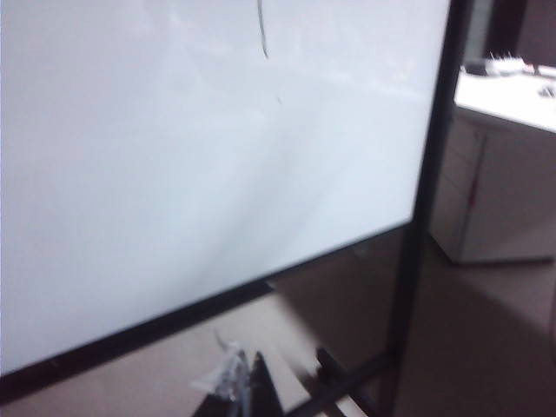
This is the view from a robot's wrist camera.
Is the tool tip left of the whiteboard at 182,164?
no

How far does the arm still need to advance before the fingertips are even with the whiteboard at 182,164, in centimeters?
~33.2 cm

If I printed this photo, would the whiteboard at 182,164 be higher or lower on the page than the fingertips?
higher

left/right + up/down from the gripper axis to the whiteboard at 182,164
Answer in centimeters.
10.5 cm left; 8.5 cm down

